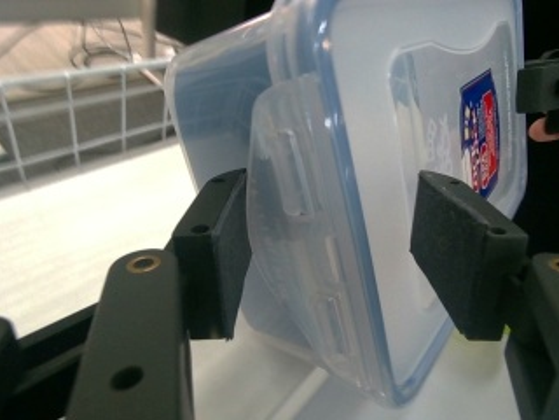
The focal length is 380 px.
Can you tell me which is farther away, the spot at pixel <261, 214> or the spot at pixel <137, 265>?
The spot at pixel <261, 214>.

Can you tell me which is farther away, the spot at pixel <474, 385> or the spot at pixel <435, 83>?
The spot at pixel <474, 385>.

Can you tell me which is farther away, the spot at pixel <46, 252> or the spot at pixel <229, 60>?
The spot at pixel <46, 252>.

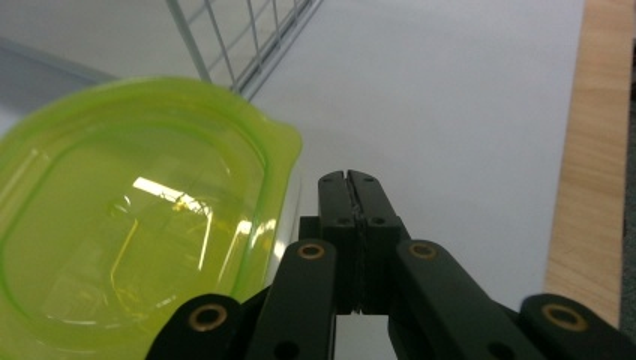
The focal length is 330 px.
Can you tell me which is farther away, the spot at pixel <575, 93> or the spot at pixel <620, 236>?
The spot at pixel <575, 93>.

Can you tell me which is farther away, the spot at pixel <147, 36> or the spot at pixel <600, 167>?
The spot at pixel <147, 36>.

Can you tell me which is farther away, the spot at pixel <377, 342> or the spot at pixel <482, 63>?
The spot at pixel <482, 63>.

